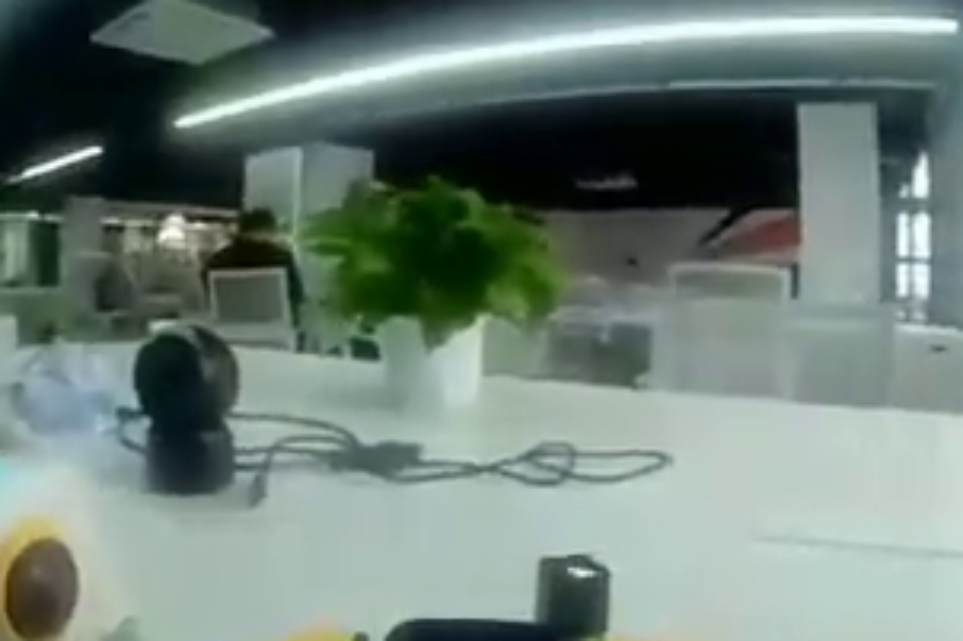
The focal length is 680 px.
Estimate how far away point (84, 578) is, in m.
0.119
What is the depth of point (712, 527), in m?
0.502
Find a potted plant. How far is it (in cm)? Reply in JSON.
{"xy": [435, 259], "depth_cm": 87.1}
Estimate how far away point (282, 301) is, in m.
3.509
